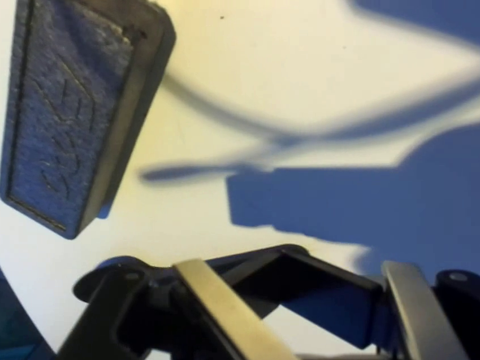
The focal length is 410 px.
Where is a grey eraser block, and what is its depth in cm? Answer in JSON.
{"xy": [64, 112], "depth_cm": 17.4}
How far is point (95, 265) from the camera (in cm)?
27.9
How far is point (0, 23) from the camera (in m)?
0.20
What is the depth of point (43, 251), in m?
0.29
